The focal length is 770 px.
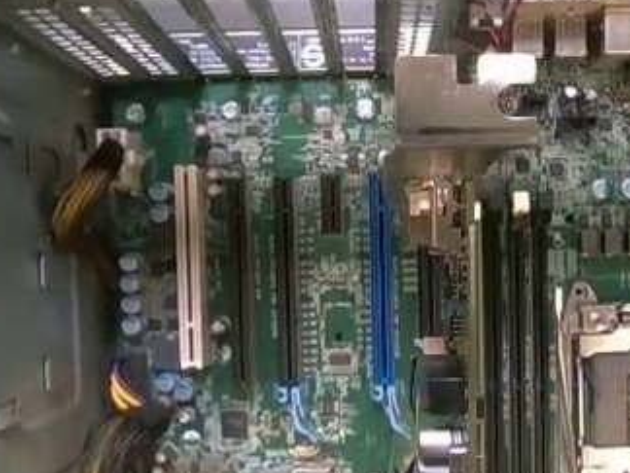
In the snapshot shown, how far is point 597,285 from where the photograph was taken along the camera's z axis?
32.6 centimetres

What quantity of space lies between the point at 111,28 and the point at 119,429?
13.6 centimetres

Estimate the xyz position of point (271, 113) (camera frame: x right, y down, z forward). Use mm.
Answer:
(-18, -52, 339)

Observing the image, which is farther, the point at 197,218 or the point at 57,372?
the point at 197,218

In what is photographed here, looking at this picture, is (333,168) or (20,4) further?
(333,168)

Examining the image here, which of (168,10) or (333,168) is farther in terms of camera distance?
(333,168)

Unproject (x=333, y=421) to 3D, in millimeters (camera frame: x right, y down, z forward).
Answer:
(8, 81, 332)

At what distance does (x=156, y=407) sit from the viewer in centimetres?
28.3

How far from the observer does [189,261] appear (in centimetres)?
33.0

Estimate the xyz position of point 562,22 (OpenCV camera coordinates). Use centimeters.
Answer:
(10.1, -8.7, 31.3)

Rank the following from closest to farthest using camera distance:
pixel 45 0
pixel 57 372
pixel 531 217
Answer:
pixel 45 0, pixel 57 372, pixel 531 217

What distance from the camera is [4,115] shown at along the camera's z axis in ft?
0.879

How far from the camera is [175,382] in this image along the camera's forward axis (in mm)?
335

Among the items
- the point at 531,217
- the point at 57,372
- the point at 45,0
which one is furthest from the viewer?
the point at 531,217

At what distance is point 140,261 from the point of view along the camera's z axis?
13.34 inches

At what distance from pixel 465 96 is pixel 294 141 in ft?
0.648

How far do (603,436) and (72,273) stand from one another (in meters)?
0.234

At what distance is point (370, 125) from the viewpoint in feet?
1.102

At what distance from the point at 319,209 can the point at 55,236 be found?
0.350 feet

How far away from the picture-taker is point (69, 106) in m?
0.320

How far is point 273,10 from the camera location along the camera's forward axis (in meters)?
0.260

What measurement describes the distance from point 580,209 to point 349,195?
10.0 cm

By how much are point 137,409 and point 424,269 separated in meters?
0.128
